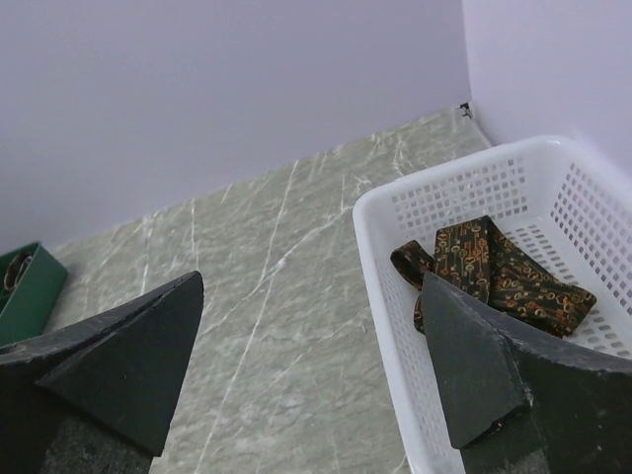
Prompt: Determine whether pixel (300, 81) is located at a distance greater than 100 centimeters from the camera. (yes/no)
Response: no

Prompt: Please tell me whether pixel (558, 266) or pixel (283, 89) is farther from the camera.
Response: It would be pixel (283, 89).

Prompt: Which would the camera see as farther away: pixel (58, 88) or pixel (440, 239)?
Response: Pixel (58, 88) is further away.

